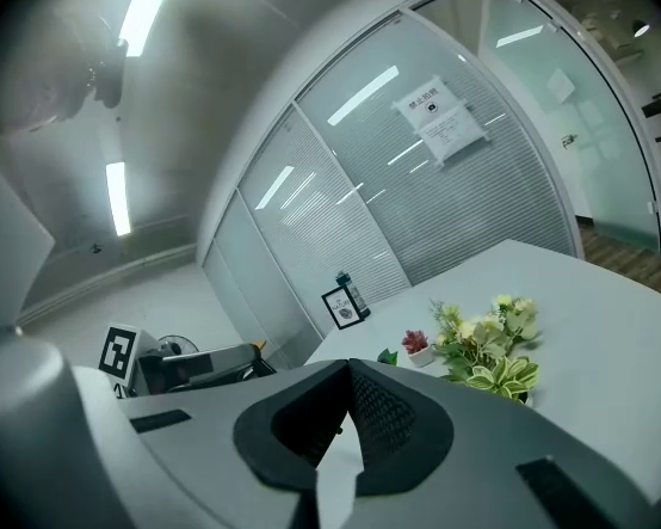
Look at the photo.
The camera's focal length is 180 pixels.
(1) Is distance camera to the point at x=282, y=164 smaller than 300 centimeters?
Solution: yes
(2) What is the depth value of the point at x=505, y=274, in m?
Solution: Somewhere near 0.419 meters.
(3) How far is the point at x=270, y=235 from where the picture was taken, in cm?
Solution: It's 181.0 centimeters away.
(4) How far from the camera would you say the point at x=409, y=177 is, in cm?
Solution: I'd estimate 96.4 centimeters.
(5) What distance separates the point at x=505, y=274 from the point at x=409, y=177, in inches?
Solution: They're about 30.8 inches apart.
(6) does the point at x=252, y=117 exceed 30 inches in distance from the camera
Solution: yes
